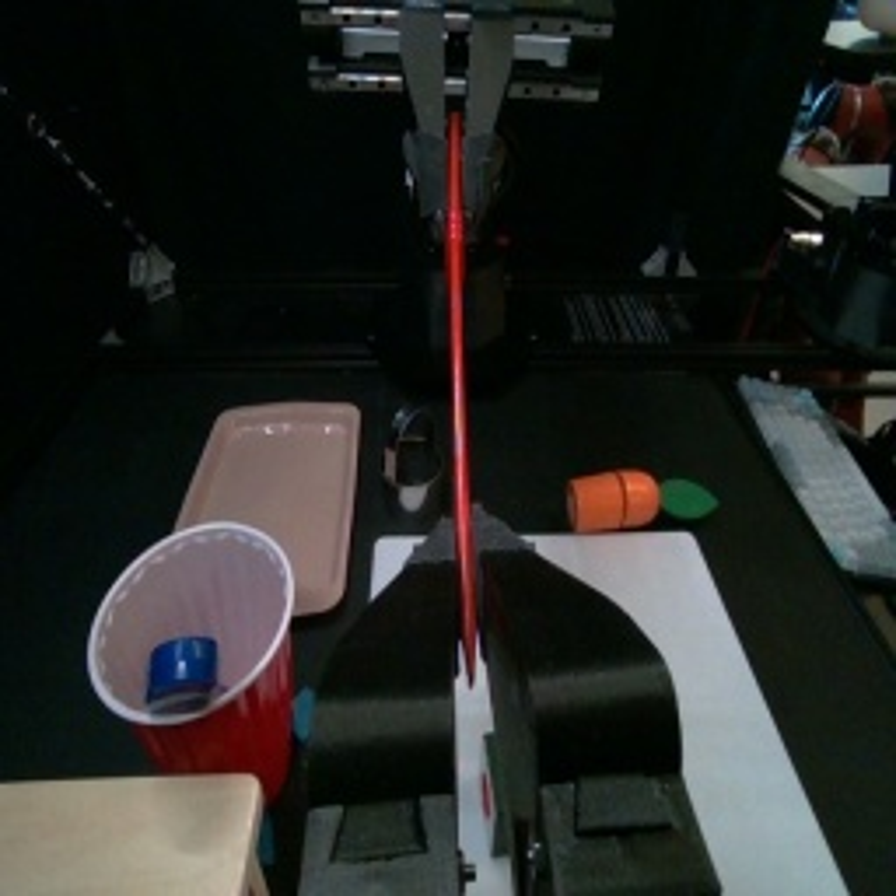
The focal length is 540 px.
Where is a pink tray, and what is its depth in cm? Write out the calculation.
Pixel: (281, 474)
Endpoints: (186, 494), (353, 512)
Size in the image = √((353 - 186)² + (512 - 494)²) = 168 px
Real size ≈ 14.9 cm
Distance from the camera = focal length × real size / size in the image = 540 × 14.9 / 168 = 47.9 cm
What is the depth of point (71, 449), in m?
0.533
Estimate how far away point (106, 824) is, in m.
0.197
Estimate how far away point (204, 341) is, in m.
0.698
